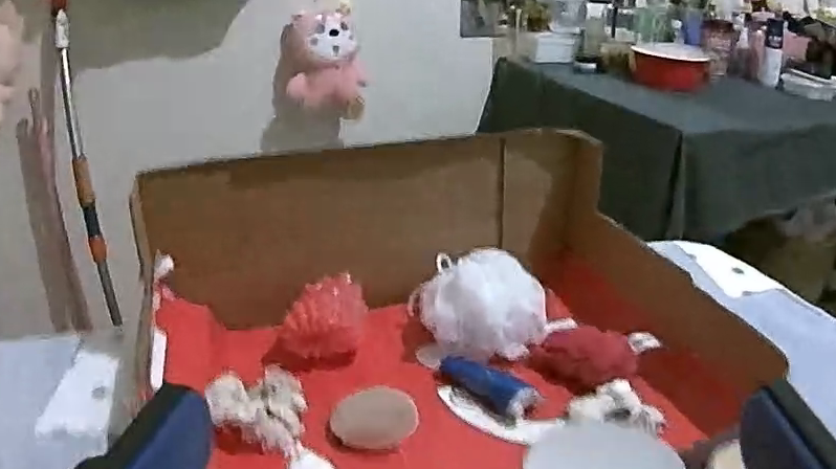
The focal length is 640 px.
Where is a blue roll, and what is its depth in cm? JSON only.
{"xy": [489, 387], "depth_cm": 40.1}
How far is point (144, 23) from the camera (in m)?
1.191
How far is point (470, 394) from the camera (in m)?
0.416
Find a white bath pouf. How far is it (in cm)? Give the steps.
Location: (486, 304)
Edges: (417, 316), (545, 297)
Size in pixels = sqrt((545 - 417)**2 + (316 - 297)**2) = 129 px
True size ~ 9.2 cm
Depth = focal length * true size / size in pixels = 640 * 9.2 / 129 = 45.6 cm
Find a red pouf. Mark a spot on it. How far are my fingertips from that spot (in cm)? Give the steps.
Where the fingertips would meet: pixel (471, 371), depth ~ 13.1 cm
Red pouf: pixel (584, 354), depth ~ 42.3 cm
Forward = object depth - fingertip depth = 42.3 - 13.1 = 29.2 cm
Right of the fingertips ~ 7.5 cm
Down from the fingertips ~ 6.7 cm
Total distance = sqrt(forward**2 + right**2 + down**2) = sqrt(29.2**2 + 7.5**2 + 6.7**2) = 30.9 cm
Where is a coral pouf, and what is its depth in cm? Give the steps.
Location: (322, 319)
Edges: (284, 318), (366, 318)
Size in pixels = 366 - 284 = 82 px
True size ~ 5.8 cm
Depth = focal length * true size / size in pixels = 640 * 5.8 / 82 = 45.3 cm
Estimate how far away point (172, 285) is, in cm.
44.4
